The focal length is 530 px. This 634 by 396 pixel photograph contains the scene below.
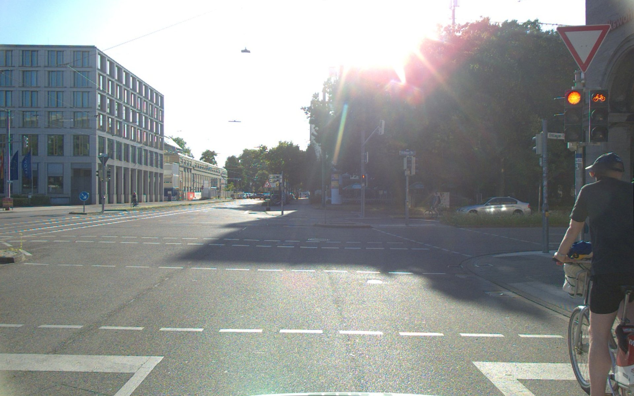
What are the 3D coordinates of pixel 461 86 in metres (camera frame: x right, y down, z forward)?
(11.41, -8.42, 43.66)

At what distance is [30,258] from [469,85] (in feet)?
122

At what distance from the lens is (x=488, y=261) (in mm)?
13090

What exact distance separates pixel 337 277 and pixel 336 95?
41103 millimetres

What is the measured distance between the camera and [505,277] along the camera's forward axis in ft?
35.2

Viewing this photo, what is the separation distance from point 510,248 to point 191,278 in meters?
10.6

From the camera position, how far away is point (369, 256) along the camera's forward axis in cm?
1414

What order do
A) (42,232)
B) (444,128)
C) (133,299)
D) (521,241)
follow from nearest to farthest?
(133,299) < (521,241) < (42,232) < (444,128)

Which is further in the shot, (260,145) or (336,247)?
(260,145)

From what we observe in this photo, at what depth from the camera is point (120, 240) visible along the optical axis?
17.3 metres

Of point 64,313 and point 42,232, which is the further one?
point 42,232

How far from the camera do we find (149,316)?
22.7 feet

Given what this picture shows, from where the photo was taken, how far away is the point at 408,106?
4677 cm

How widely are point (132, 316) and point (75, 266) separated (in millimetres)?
5017

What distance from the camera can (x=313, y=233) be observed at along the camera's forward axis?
21061 mm

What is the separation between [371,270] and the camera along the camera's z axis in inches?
453

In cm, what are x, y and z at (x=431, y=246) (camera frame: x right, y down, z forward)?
(352, 157, 1714)

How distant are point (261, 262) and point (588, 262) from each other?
9237 mm

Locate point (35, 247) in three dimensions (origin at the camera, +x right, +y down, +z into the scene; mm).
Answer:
(-7968, 1380, 14796)

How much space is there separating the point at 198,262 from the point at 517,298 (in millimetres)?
7109

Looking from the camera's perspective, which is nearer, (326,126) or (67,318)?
(67,318)

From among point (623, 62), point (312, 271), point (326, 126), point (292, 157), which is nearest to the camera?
point (312, 271)

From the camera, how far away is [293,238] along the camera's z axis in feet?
63.2
